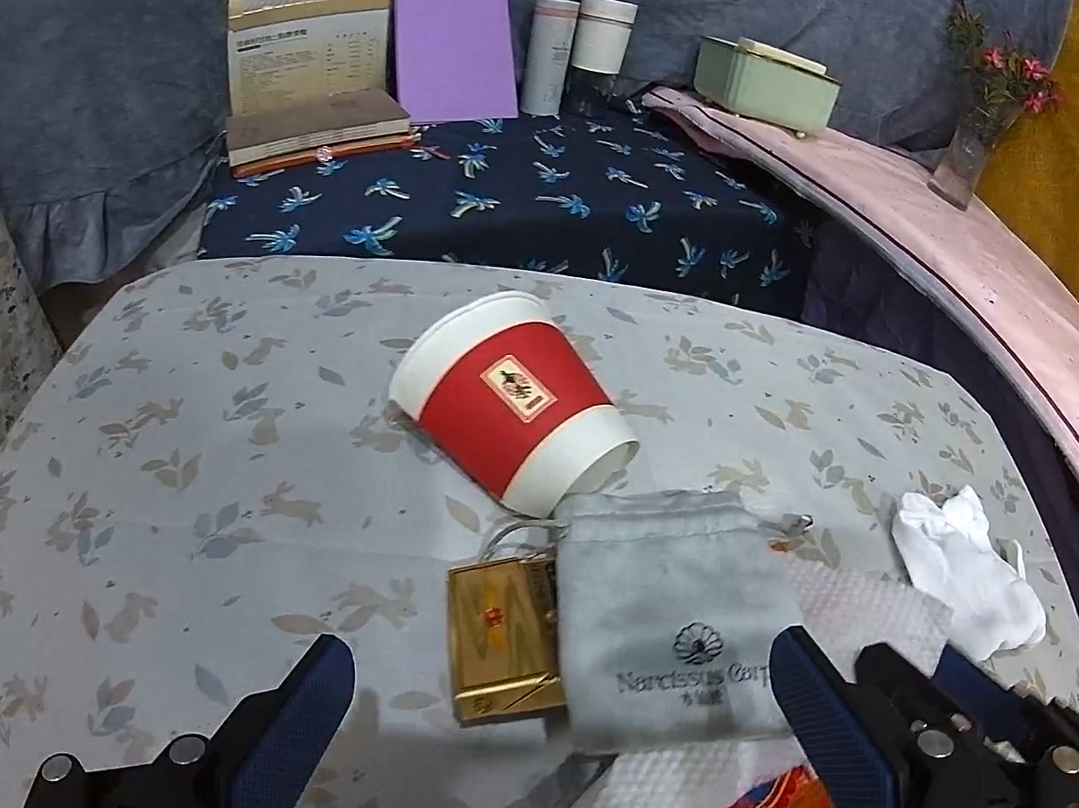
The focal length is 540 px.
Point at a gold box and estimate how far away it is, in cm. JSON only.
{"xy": [504, 647], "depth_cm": 14.2}
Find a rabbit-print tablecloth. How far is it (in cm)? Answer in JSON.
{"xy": [189, 525], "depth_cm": 18.3}
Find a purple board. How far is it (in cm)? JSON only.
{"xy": [456, 52], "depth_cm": 53.8}
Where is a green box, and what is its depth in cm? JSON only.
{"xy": [767, 83], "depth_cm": 55.6}
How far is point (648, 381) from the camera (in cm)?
26.8
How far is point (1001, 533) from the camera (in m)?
0.247
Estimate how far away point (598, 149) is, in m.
0.588
